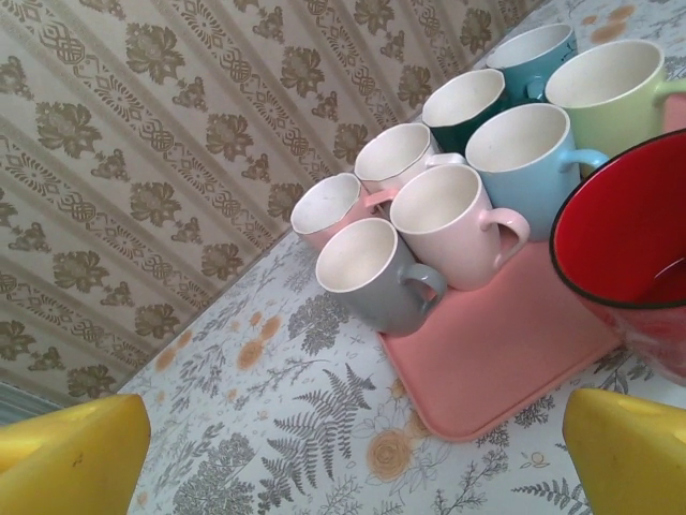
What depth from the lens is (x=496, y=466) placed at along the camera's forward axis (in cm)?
29.6

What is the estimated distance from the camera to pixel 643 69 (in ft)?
1.075

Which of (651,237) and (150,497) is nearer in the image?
(651,237)

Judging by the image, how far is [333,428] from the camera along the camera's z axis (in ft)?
1.276

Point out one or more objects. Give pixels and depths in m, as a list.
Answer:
- pink tray [482,343]: 0.357 m

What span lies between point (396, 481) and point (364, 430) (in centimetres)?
5.3

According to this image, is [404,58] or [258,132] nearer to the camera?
[258,132]

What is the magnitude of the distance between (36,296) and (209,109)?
352 millimetres

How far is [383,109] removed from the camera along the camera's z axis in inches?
26.65

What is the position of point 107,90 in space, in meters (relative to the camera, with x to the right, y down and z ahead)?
(-0.294, -0.206, 0.509)

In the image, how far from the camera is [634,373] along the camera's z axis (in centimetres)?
28.5

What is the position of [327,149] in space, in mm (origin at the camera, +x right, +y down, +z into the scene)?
(-31, -172, 665)

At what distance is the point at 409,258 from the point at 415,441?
15.0cm

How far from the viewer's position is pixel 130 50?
1.646 feet

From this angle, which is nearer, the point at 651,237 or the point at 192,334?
the point at 651,237

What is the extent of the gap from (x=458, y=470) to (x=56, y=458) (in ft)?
0.990

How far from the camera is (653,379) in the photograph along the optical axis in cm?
27.7

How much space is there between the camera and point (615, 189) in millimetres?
199
